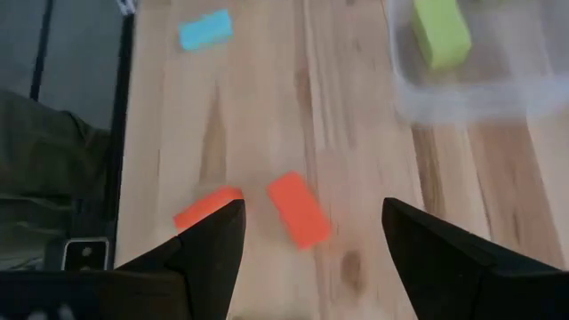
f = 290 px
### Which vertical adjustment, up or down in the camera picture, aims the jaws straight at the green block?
up

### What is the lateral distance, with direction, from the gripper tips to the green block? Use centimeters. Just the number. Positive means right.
11.2

